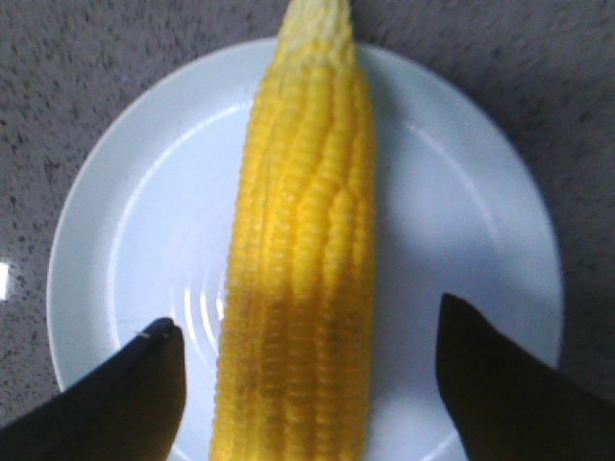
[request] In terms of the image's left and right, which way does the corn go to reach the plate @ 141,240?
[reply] Left.
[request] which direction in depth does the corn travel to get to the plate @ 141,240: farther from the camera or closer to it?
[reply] Farther.
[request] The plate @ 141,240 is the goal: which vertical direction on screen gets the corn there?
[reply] Up.
